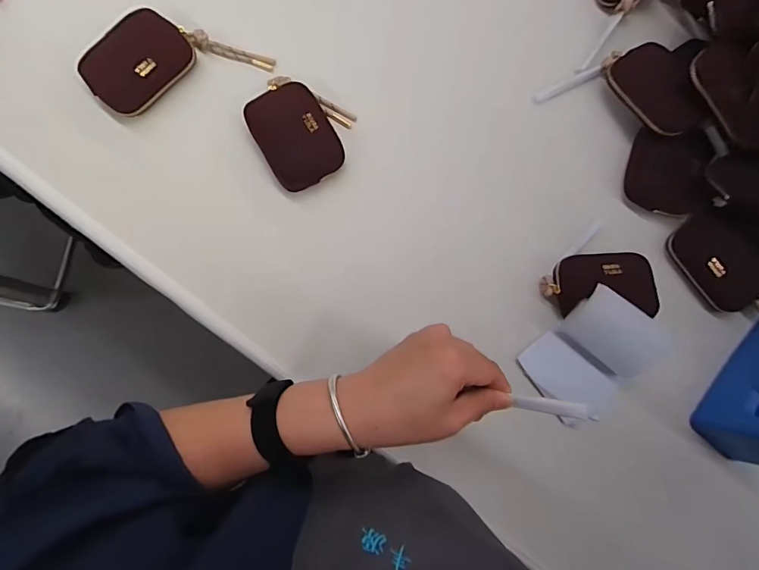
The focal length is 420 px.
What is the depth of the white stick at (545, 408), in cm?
32.7
